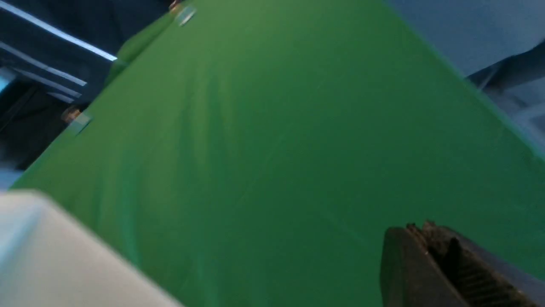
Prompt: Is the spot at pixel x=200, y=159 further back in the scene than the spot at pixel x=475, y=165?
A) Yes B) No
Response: B

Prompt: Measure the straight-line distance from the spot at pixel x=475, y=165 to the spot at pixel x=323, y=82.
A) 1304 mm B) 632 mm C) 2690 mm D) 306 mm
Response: D

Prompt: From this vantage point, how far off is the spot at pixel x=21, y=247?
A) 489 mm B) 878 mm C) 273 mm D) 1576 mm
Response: A

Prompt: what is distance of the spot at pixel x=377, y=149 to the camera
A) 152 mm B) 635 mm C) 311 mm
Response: B

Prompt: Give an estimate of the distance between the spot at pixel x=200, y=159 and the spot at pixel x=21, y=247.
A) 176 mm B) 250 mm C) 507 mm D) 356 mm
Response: B

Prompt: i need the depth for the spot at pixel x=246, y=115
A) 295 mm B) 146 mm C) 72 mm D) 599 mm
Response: D

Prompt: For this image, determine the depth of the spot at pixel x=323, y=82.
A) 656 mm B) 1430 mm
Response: A

